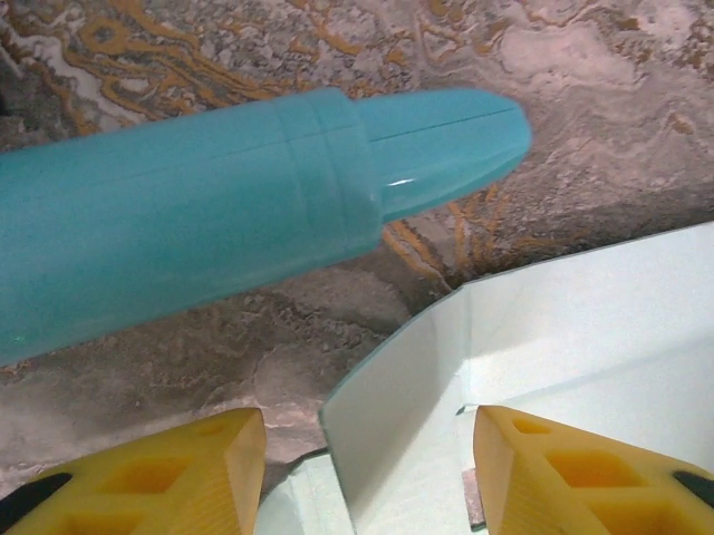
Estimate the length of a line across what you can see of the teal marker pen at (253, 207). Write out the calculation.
Actual span ≈ 3.0 cm
Edge pixels: (224, 109), (275, 281)
Span in pixels = √((275 − 224)² + (281 − 109)²) = 179 px
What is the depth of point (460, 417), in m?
0.117
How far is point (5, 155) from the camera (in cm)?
6.6
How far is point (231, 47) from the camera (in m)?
0.092
